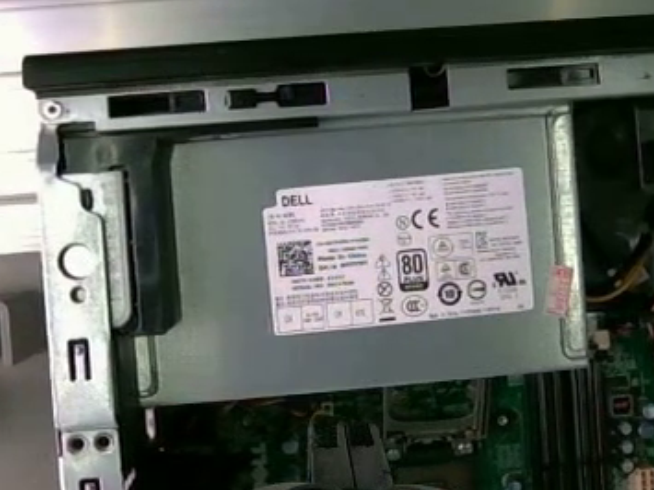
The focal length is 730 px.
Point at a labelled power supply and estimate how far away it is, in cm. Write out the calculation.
Location: (373, 258)
Endpoints: (90, 249), (575, 213)
Apparent span = sqrt((575 - 90)**2 + (249 - 213)**2) = 486 px
True span ~ 14.0 cm
Distance from the camera = focal length * true span / apparent span = 730 * 14.0 / 486 = 21.0 cm
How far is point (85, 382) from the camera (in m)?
0.197
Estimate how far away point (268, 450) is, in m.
0.355
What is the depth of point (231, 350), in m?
0.214
